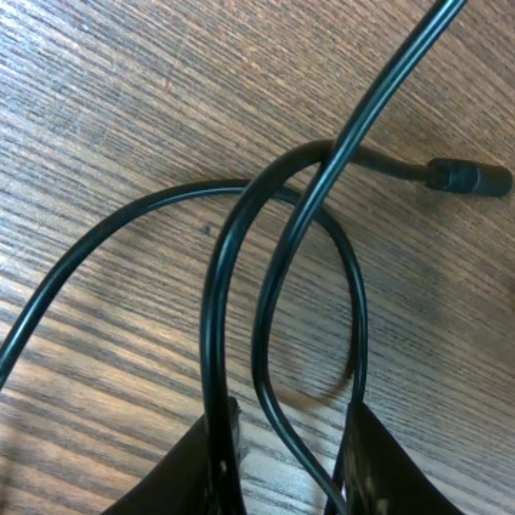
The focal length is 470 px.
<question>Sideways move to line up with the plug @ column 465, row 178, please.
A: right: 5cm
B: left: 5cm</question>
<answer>A</answer>
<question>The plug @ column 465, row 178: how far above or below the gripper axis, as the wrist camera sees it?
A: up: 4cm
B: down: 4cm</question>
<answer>A</answer>
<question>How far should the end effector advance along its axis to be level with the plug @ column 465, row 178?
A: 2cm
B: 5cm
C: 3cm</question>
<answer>B</answer>
